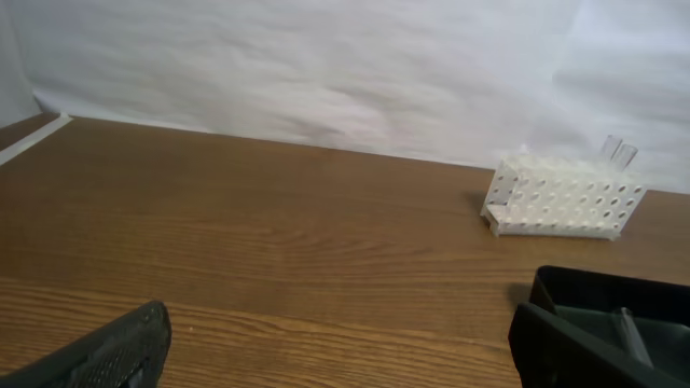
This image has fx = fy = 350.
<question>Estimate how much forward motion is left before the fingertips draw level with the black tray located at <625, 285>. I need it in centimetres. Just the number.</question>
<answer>20.5</answer>
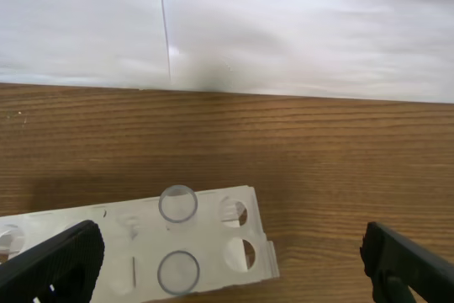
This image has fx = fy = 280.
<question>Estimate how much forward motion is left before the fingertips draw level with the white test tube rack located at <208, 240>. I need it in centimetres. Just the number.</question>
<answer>4.1</answer>
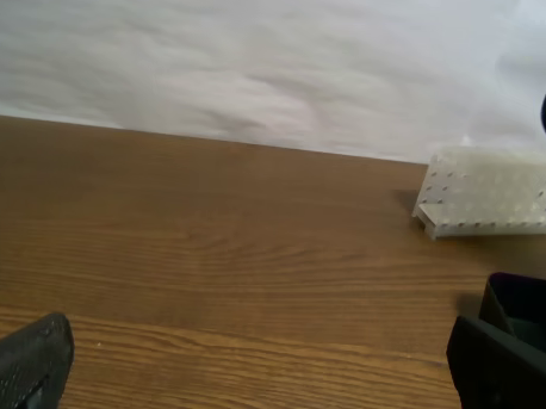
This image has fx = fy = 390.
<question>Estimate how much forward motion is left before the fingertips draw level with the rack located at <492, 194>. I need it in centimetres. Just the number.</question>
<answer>33.9</answer>
